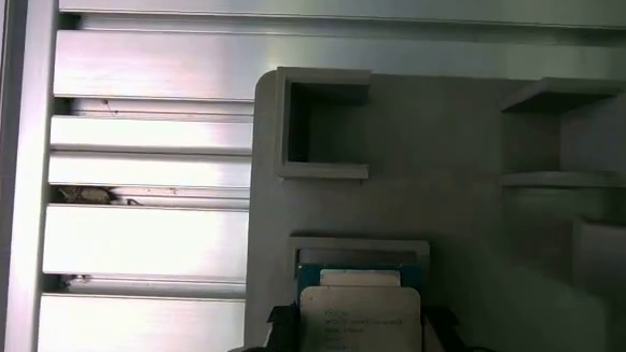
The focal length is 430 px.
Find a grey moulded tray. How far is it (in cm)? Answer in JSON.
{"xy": [568, 128], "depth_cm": 18.2}
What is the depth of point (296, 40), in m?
0.195
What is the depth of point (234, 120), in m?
0.195
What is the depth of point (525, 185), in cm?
17.6
